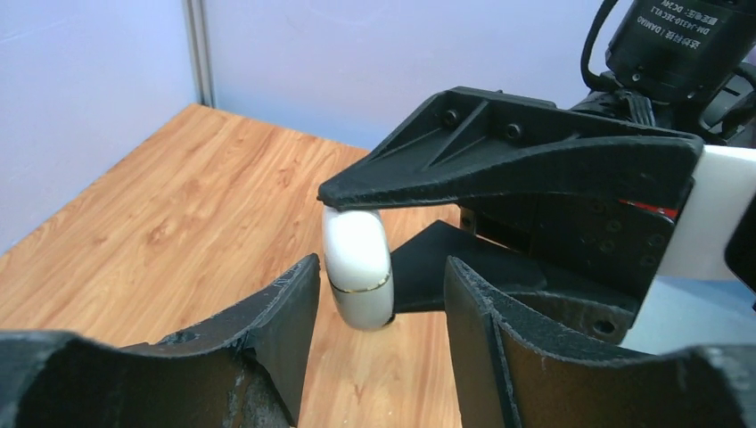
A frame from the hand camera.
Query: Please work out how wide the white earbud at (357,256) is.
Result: 2.1 cm
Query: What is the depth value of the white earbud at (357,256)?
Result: 12.5 cm
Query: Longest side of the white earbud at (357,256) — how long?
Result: 4.3 cm
